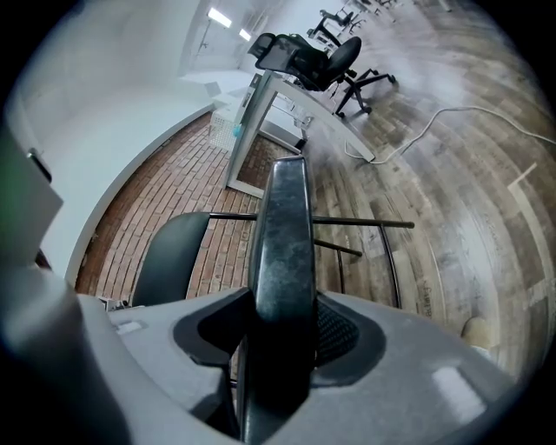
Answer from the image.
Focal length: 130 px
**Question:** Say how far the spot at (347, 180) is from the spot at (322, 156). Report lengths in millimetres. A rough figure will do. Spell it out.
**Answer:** five hundred thirty-four millimetres

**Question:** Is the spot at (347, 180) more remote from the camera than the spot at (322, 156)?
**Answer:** no

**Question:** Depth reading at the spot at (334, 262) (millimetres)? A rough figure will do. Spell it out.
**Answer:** seven hundred forty-one millimetres

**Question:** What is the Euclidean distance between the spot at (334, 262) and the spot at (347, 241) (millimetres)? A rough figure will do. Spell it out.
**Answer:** one hundred forty-nine millimetres

